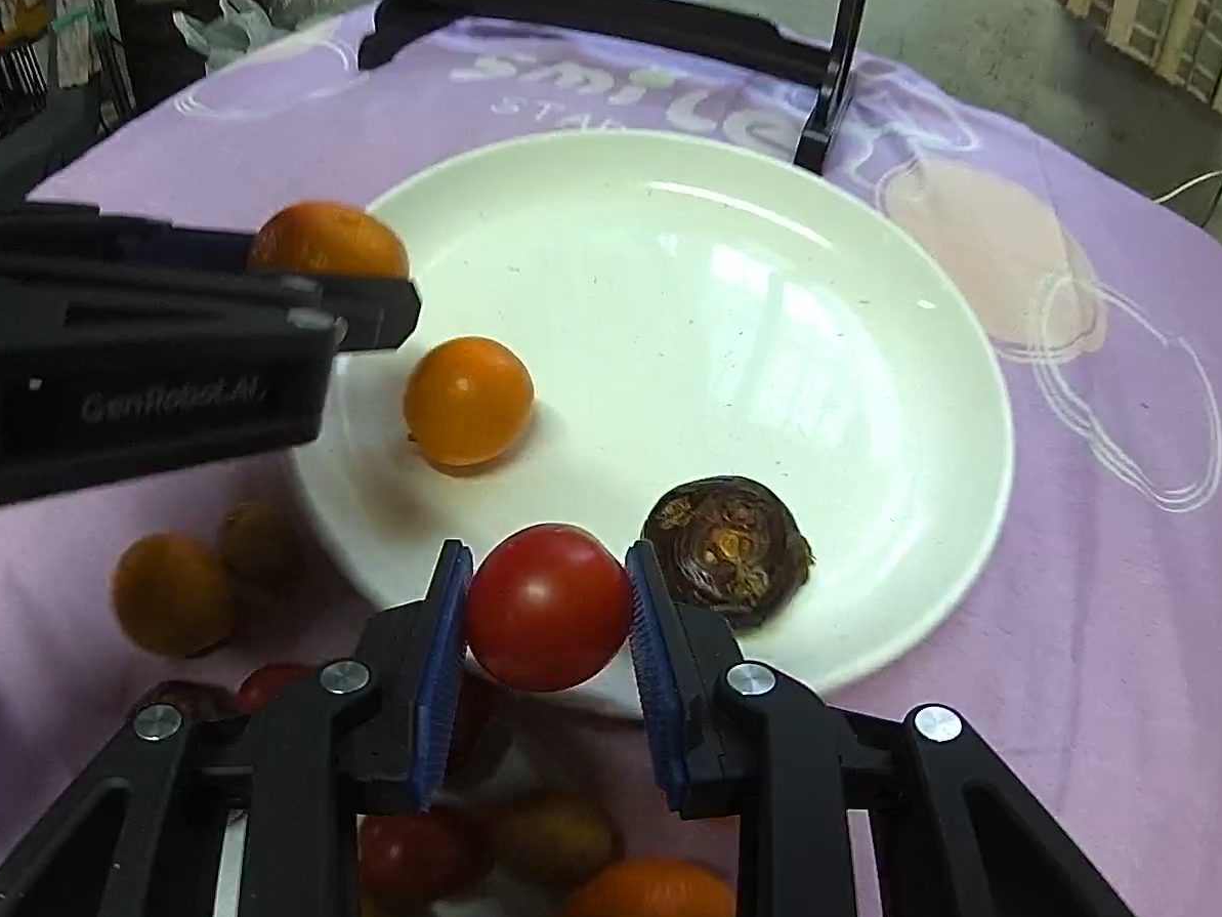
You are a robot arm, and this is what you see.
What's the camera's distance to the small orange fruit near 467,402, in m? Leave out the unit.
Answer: 0.180
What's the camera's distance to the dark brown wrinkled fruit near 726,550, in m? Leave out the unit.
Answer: 0.151
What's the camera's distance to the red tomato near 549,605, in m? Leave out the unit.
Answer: 0.097
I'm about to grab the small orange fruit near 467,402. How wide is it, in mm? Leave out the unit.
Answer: 40
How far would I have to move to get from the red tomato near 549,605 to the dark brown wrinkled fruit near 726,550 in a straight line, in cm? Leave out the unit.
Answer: 7.0
